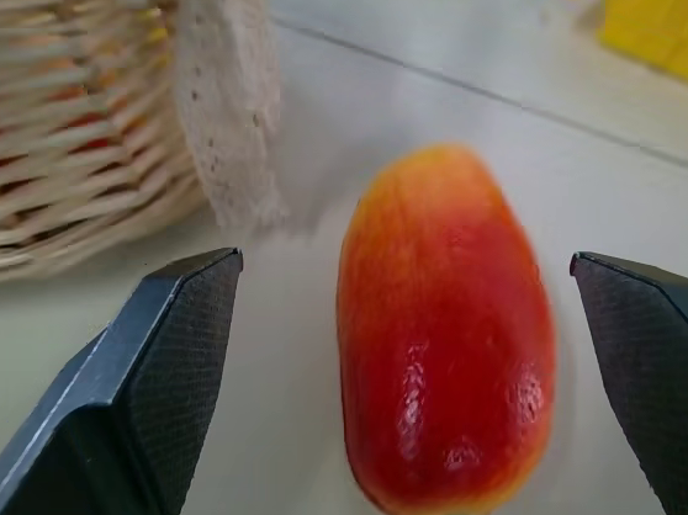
Q: the depth at the surface at x=427, y=447?
A: 0.101 m
Q: Which one is farther, camera-wise: the surface at x=387, y=229 or the surface at x=91, y=21?
A: The surface at x=387, y=229
Q: does the surface at x=612, y=334 sit further than 0.06 m away from the lens
A: Yes
Q: Distance of the surface at x=396, y=281 from the lens?
A: 0.124 m
Q: Quick check: how far is the surface at x=396, y=281 from the surface at x=387, y=229?
A: 0.018 m
Q: Give me the range from the camera to the surface at x=74, y=173.
A: 0.134 m
Q: What is the distance between the camera and the surface at x=649, y=311?
A: 0.075 m
